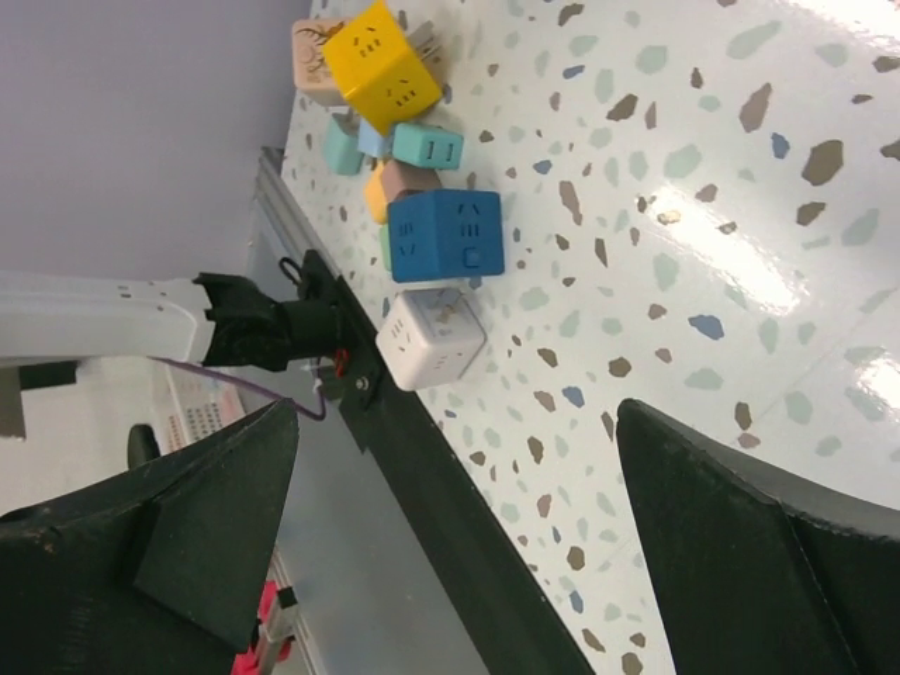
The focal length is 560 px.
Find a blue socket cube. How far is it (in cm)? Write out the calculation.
Position in the image: (445, 232)
Opposite edges: (390, 237), (501, 230)
Size in the image = sqrt((501 - 390)**2 + (237 - 230)**2) = 111 px
Real size ~ 7.9 cm
Distance = focal length * real size / size in the image = 560 * 7.9 / 111 = 39.9 cm
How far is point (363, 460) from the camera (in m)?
0.601
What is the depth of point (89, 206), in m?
0.667
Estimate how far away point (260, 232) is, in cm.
76.9
